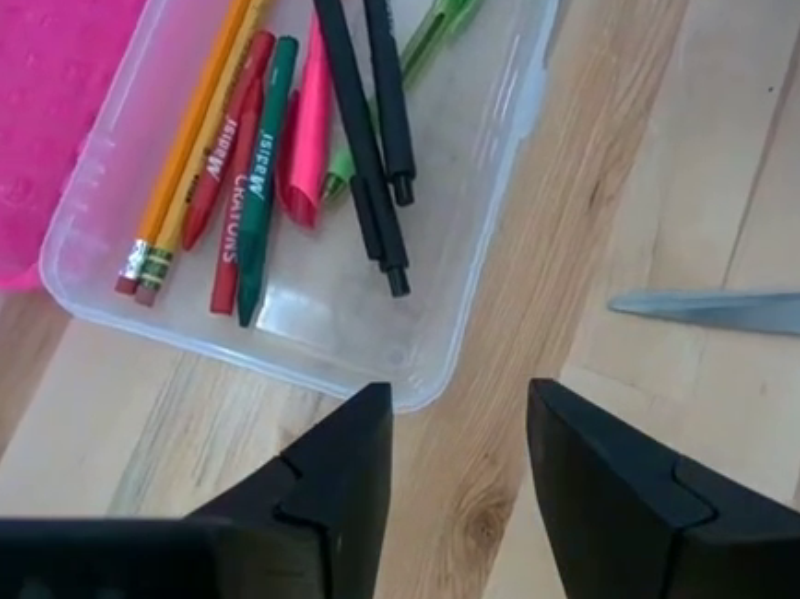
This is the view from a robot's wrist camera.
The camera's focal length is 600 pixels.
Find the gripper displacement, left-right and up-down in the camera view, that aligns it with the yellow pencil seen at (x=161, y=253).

9.9 cm left and 0.1 cm up in the gripper frame.

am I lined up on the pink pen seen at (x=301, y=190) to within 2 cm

no

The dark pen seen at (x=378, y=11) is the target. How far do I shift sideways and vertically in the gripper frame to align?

Aligning the claw with the dark pen seen at (x=378, y=11) in gripper coordinates takes 2.2 cm left and 8.2 cm up.

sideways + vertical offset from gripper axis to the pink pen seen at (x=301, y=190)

To line the gripper up with the pink pen seen at (x=301, y=190) in its own frame, it should move 4.9 cm left and 2.2 cm up.

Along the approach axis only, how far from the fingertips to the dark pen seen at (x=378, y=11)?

I'd say 14.5 cm.

